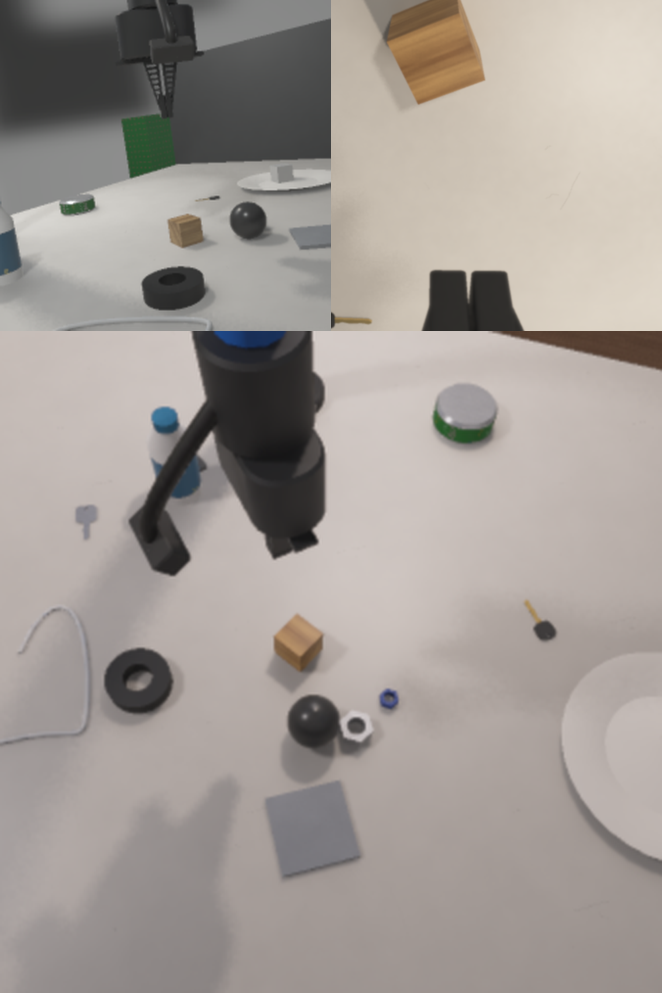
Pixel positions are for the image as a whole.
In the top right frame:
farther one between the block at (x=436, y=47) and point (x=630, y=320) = point (x=630, y=320)
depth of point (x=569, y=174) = 35.2 centimetres
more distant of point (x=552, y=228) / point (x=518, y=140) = point (x=552, y=228)
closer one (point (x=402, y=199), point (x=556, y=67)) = point (x=556, y=67)
